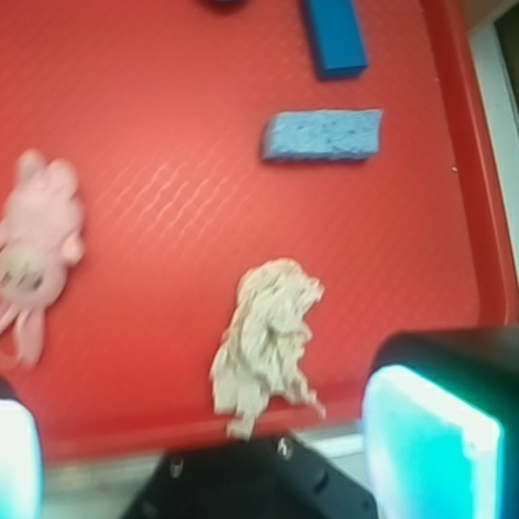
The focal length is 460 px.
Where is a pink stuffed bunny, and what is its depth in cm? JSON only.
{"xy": [38, 242], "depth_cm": 24.2}
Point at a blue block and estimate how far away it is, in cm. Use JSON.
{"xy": [332, 25], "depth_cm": 27.7}
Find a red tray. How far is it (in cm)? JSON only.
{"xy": [80, 51], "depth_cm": 27.5}
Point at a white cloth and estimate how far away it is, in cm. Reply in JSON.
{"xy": [265, 339], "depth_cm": 24.1}
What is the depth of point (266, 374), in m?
0.240
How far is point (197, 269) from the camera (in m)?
0.268
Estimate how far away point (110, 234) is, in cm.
26.6
